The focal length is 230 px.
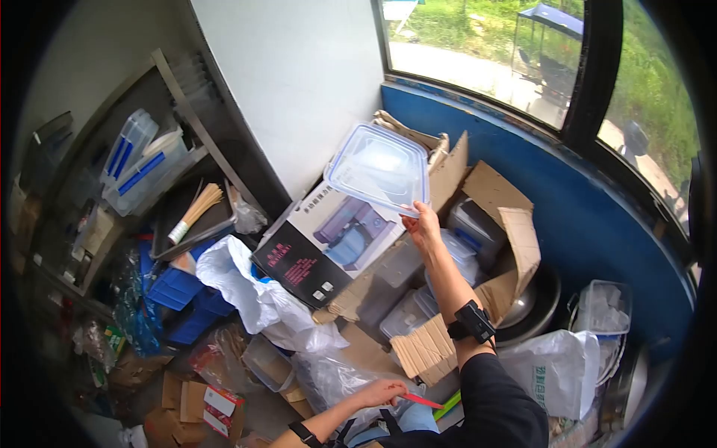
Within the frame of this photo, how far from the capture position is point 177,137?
0.63m

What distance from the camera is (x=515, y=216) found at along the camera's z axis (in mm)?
693

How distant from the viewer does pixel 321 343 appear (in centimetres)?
88.6

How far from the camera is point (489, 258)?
94.1cm

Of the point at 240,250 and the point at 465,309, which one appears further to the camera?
the point at 240,250

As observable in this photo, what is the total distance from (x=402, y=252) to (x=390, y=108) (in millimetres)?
776

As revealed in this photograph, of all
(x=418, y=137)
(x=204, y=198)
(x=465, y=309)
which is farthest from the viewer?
(x=418, y=137)

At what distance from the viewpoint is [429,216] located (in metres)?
0.45

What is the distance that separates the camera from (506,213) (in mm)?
696

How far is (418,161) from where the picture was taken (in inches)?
27.44

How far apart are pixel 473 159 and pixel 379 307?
85.6cm

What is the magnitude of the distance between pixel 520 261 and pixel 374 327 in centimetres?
80.5

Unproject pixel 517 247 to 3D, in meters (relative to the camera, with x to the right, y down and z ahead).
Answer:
(0.519, 0.119, 0.607)

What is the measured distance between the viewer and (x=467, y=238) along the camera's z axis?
1013 mm

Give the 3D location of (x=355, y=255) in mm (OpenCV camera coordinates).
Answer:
(-4, 151, 766)

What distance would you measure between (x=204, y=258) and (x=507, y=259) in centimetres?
132.4

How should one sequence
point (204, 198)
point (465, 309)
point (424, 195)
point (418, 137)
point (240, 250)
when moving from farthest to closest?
1. point (418, 137)
2. point (204, 198)
3. point (240, 250)
4. point (424, 195)
5. point (465, 309)

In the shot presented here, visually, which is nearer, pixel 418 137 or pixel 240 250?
pixel 240 250

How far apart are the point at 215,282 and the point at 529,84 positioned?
8.299 feet

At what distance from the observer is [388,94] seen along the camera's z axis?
1.12 meters

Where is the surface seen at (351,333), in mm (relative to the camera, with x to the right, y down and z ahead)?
(-30, 625, 1057)

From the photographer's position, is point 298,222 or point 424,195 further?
point 298,222

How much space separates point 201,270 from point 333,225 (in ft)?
1.68
